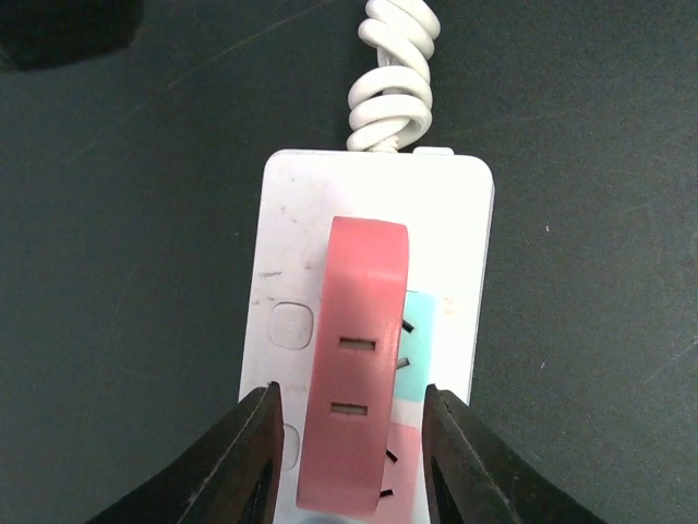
Depth to the socket located at (x=295, y=218), please. Measure in millimeters.
Around 146 mm
Estimate how far from the lens the surface at (x=625, y=106) is. Measure in millimeters.
Around 143 mm
Let me know the depth of the pink plug located at (x=354, y=382). Measure in millimeters.
Around 82 mm
What depth would a depth sensor at the camera report for the surface at (x=311, y=427)? Measure in millimeters.
Around 83 mm
What's the camera's distance to the surface at (x=188, y=328)? Measure in millimeters.
Around 195 mm
how far between the surface at (x=188, y=328) and the pink plug located at (x=354, y=382)
Measure in millimeters.
Around 135 mm
Which is closest to the camera between the surface at (x=231, y=86) and the surface at (x=5, y=219)?
The surface at (x=231, y=86)
Tell me if the surface at (x=56, y=59) is beyond 100 mm from the camera.
Yes
